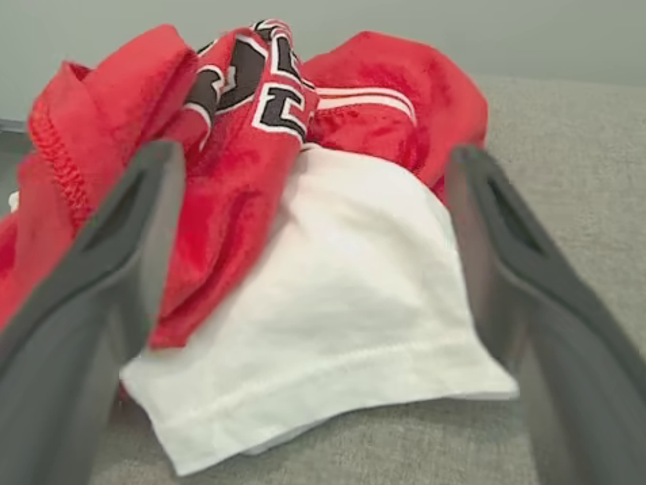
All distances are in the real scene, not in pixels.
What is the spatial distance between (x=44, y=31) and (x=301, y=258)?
0.766m

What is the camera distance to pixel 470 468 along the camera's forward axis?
21.8 centimetres

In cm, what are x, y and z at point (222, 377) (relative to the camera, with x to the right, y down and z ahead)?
(-3.1, 4.1, 21.2)

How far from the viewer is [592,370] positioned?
0.244 feet

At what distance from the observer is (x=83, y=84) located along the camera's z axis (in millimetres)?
186

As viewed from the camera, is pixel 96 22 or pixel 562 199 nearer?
pixel 562 199

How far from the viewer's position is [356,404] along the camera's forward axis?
0.225m

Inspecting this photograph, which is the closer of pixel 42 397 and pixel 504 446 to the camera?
pixel 42 397

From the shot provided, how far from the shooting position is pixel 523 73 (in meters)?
0.693

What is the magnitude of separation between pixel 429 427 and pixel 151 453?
0.305 feet

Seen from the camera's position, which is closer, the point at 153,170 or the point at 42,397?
the point at 42,397

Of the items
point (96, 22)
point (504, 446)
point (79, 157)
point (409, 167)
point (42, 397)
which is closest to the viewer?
point (42, 397)

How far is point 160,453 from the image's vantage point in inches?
9.12

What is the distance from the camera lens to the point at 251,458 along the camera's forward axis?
0.228 m

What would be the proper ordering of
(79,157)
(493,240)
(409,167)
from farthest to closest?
(409,167) > (79,157) > (493,240)

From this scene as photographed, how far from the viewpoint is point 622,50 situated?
65.1 centimetres

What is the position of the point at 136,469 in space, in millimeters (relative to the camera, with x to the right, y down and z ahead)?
(-62, 74, 229)

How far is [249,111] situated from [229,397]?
9.4 centimetres

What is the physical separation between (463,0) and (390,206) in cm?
51.1

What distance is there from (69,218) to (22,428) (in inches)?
4.61

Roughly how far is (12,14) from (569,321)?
3.029ft

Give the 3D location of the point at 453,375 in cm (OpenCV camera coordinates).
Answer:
(4.0, 4.0, 21.4)

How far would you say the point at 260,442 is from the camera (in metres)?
0.227
